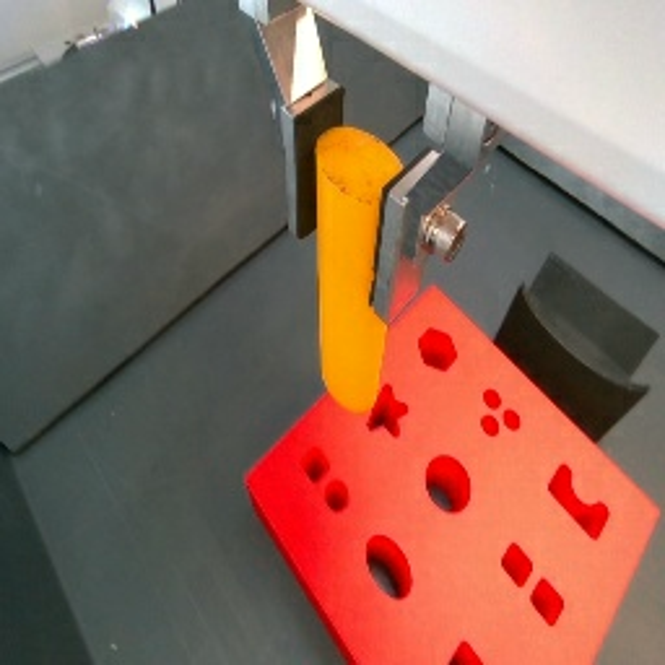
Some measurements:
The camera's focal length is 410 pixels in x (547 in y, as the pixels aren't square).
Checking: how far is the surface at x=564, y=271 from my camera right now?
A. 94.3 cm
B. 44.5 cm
B. 44.5 cm
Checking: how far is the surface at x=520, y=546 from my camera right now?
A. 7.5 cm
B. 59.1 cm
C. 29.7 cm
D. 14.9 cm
C. 29.7 cm
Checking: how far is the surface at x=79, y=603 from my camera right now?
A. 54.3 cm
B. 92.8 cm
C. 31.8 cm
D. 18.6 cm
C. 31.8 cm
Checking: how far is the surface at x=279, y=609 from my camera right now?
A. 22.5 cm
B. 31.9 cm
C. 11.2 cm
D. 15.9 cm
B. 31.9 cm
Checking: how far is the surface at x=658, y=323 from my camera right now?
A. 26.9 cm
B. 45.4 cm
B. 45.4 cm
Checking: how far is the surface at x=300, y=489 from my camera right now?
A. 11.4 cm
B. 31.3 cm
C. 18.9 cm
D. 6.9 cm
B. 31.3 cm
